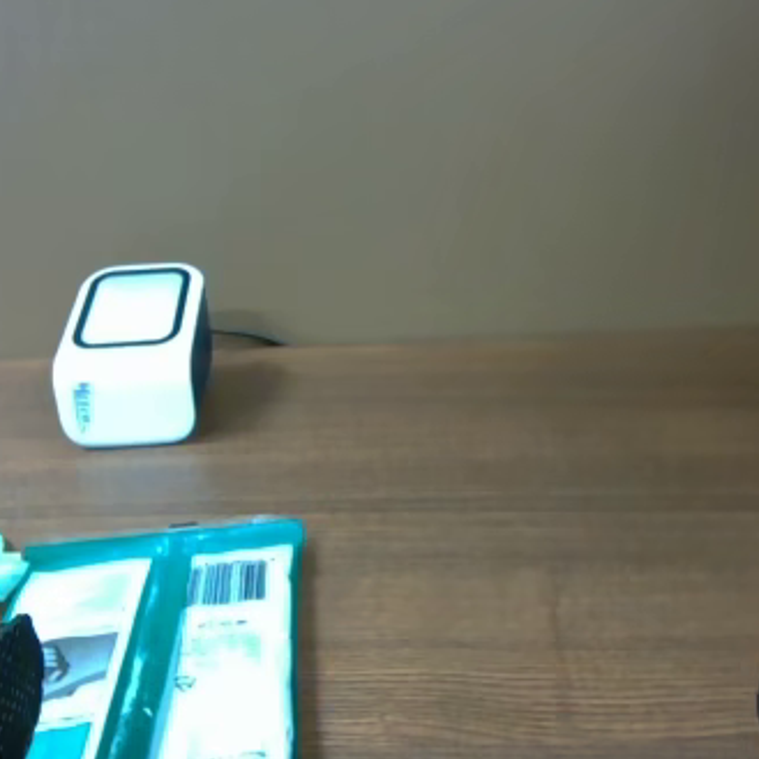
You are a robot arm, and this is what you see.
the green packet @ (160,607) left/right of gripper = left
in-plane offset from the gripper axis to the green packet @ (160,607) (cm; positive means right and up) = -10.8, -15.6
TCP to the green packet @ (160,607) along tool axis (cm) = 18.9
